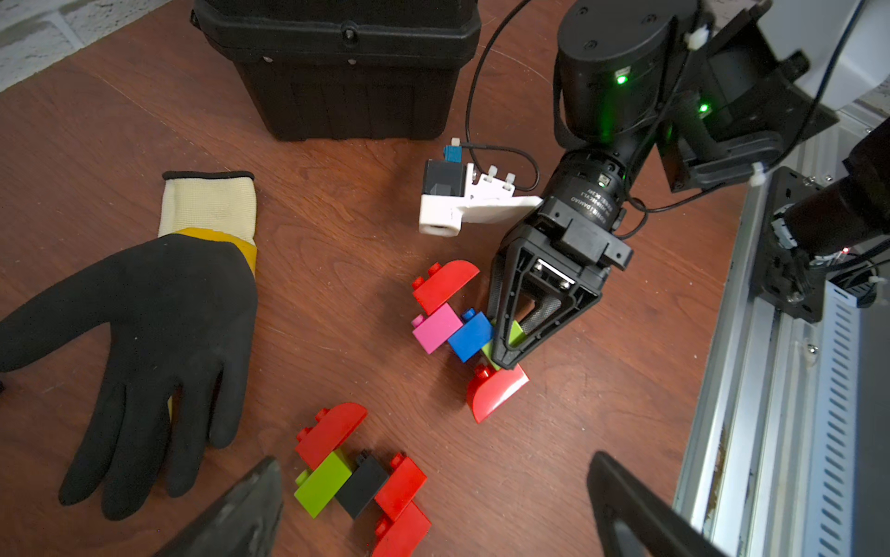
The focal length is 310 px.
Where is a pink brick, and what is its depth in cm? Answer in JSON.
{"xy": [435, 328], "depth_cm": 22.1}
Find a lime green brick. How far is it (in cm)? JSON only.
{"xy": [518, 332], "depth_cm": 21.9}
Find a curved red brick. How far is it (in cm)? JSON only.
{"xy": [443, 285], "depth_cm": 22.6}
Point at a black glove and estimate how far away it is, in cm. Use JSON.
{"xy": [159, 338], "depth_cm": 23.2}
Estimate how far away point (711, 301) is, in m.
0.327
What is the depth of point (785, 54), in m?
0.177
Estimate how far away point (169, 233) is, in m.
0.267
